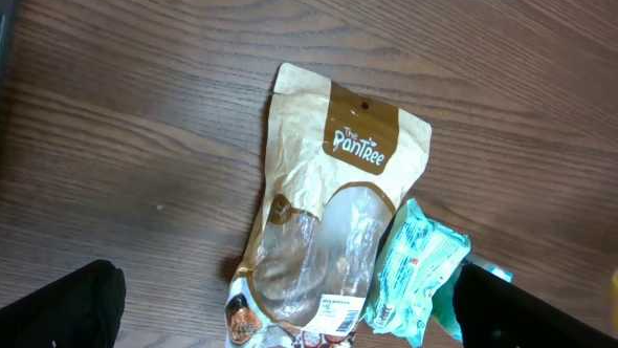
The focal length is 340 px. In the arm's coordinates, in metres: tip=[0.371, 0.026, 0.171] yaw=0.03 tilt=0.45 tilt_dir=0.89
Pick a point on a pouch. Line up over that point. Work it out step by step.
Pouch: at (330, 207)
Going straight down, the gripper lands at: (213, 176)
Offset right in the image ~ 0.086 m
Offset up in the image ~ -0.023 m
Image right, in the arm's axes = (cos(yaw), sin(yaw)) = (cos(0.03), sin(0.03)) = (1.000, 0.030)
Image up, in the arm's axes = (-sin(yaw), cos(yaw)) = (-0.030, 1.000)
Move = offset right * image right + offset up * image up = 0.086 * (1.000, 0.030) + (-0.023) * (-0.030, 1.000) = (0.087, -0.020) m
New position = tip + move = (0.371, 0.026) + (0.087, -0.020) = (0.458, 0.006) m
Distance to move = sqrt(0.087**2 + (-0.020)**2) = 0.089 m
Lined up already (within 0.02 m)? 0.089 >= 0.02, so no
